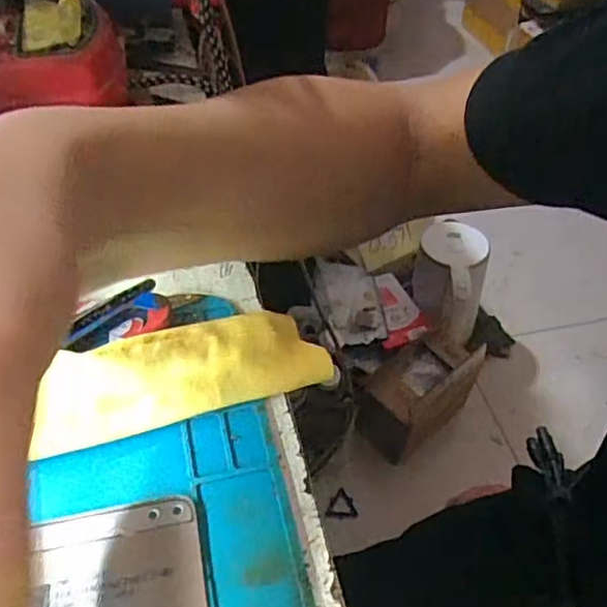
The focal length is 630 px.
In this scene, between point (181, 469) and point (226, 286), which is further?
point (226, 286)

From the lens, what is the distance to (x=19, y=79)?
329 millimetres

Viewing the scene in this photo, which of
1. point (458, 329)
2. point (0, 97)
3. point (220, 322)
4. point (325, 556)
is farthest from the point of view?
point (458, 329)

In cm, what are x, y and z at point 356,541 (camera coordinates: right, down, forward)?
(8.9, 40.1, 106.5)

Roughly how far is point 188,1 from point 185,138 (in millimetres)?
283

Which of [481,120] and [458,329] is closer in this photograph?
[481,120]

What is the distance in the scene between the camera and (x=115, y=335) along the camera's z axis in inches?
10.83

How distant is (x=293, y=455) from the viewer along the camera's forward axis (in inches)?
9.59

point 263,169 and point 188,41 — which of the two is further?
point 188,41

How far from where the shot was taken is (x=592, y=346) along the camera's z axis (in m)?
1.355

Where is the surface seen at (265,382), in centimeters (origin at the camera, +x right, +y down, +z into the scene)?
(-1.6, 3.2, 25.8)

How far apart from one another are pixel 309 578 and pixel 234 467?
4.8 centimetres

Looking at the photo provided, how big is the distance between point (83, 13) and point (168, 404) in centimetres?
24.2

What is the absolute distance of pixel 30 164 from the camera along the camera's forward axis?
0.483 feet

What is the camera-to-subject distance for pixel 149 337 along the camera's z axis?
263 millimetres

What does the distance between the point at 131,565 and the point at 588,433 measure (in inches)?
46.09

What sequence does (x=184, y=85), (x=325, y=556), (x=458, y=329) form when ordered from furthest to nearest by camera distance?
(x=458, y=329) → (x=184, y=85) → (x=325, y=556)

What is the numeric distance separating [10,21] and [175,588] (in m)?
0.320

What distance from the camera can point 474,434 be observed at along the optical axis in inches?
47.44

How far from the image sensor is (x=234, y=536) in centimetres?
22.0

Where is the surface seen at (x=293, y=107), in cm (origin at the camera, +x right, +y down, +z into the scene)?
(-0.5, -8.6, 27.6)

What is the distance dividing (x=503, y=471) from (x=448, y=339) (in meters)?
0.259

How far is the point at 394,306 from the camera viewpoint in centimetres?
122.7
